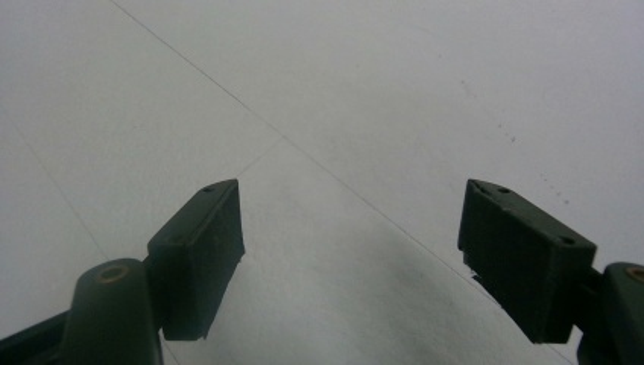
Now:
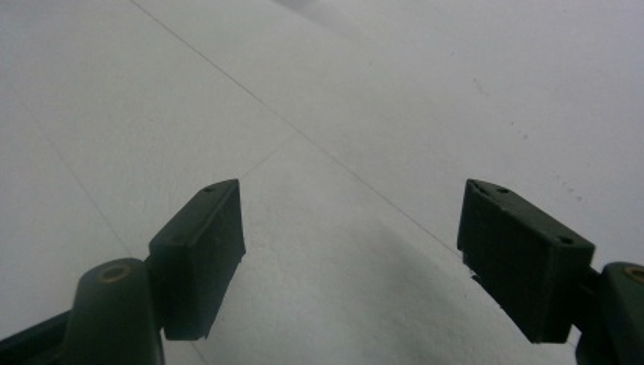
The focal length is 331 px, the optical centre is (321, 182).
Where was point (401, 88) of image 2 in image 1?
[388, 92]
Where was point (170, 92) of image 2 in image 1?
[155, 98]
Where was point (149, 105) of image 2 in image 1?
[133, 112]
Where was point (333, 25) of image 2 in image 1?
[320, 27]
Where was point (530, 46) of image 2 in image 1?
[518, 47]
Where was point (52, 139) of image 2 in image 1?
[33, 147]
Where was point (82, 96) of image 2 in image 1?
[65, 103]
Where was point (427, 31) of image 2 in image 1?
[415, 32]
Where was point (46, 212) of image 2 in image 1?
[26, 223]
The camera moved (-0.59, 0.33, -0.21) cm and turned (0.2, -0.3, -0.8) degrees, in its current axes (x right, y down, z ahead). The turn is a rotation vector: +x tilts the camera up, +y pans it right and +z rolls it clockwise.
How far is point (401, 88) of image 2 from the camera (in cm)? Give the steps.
Same point in image 1: (388, 92)
Lens distortion: small
With the camera's turn undone = (388, 92) rotated by (-0.2, 0.3, 0.8) degrees = (391, 94)
Disparity in x = 391 - 401 = -10 px
Pixels from centre = 391 - 321 = 70 px
Depth = (focal length * move right - pixels from centre * move ahead) / disparity = (331 * (-0.59) - 70 * (-0.21)) / (-10) = (-195.29 - (-14.7)) / (-10) = -180.59 / (-10) = 18.1 cm
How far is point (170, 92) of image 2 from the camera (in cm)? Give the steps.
Same point in image 1: (155, 98)
Lens distortion: small
With the camera's turn undone = (155, 98) rotated by (-0.2, 0.3, 0.8) degrees = (158, 97)
Disparity in x = 158 - 170 = -12 px
Pixels from centre = 158 - 321 = -163 px
Depth = (focal length * move right - pixels from centre * move ahead) / disparity = (331 * (-0.59) - (-163) * (-0.21)) / (-12) = (-195.29 - 34.23) / (-12) = -229.52 / (-12) = 19.1 cm
